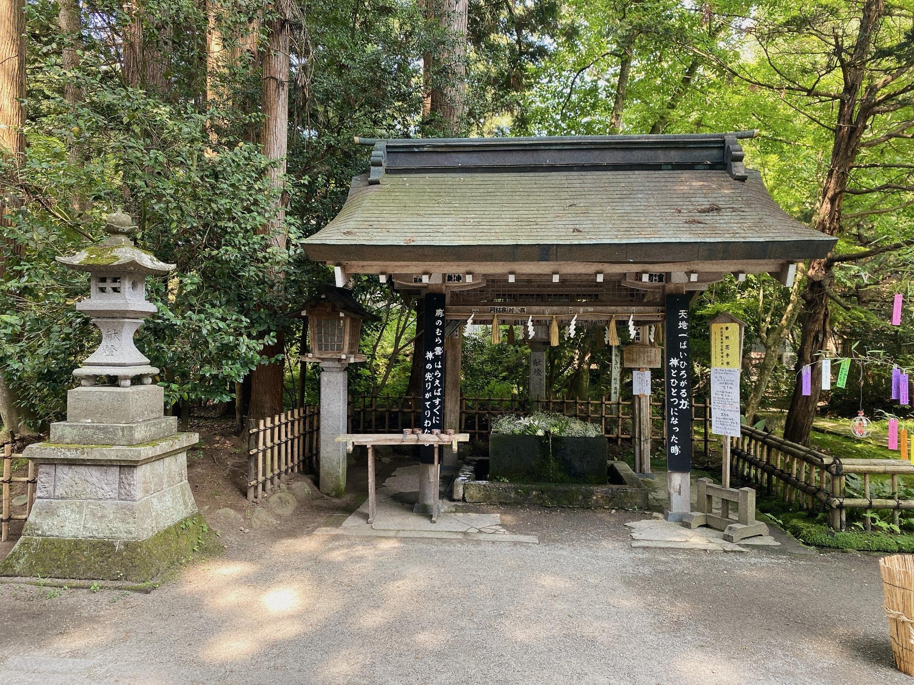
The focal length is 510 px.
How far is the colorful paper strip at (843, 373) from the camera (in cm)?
490.6
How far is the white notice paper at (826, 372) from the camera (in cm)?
585.9
